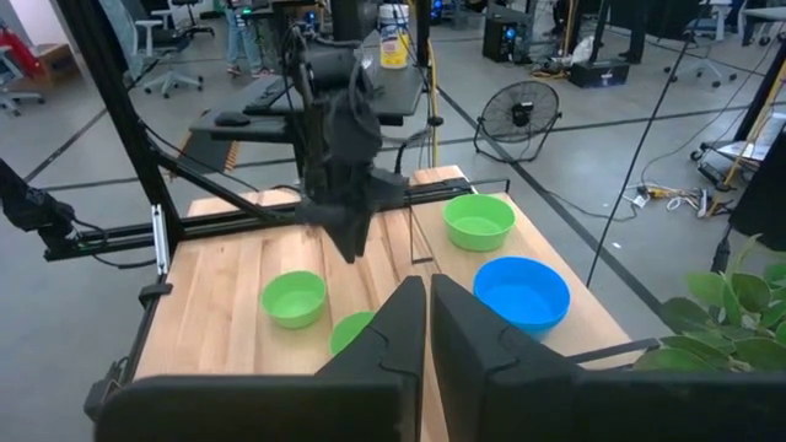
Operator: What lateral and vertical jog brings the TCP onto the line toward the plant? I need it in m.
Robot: right 0.212 m; down 0.106 m
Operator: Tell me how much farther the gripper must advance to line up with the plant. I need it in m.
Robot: 0.119 m
